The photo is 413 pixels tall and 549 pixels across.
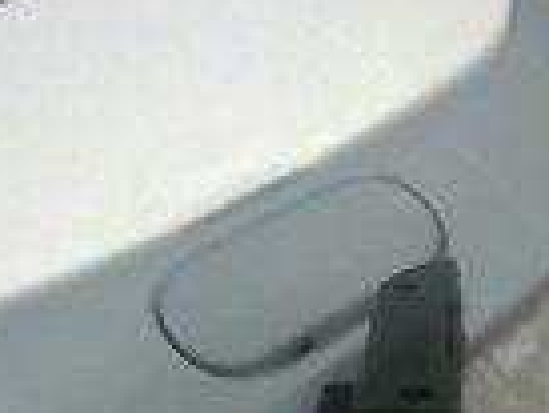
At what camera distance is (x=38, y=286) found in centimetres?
10.3

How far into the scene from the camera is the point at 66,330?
10.0cm

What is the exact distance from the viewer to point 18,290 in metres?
0.103

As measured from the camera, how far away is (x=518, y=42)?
6.30 inches

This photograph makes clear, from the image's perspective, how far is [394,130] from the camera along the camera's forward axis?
0.135 m

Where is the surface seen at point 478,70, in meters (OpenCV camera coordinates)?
(0.036, -0.024, 0.152)

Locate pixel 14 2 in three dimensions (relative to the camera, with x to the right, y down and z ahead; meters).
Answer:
(-0.048, -0.038, 0.182)

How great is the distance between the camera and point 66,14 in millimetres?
177

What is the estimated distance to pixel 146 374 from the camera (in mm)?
97

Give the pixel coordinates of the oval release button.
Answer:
(298, 262)

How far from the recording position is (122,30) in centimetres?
17.1
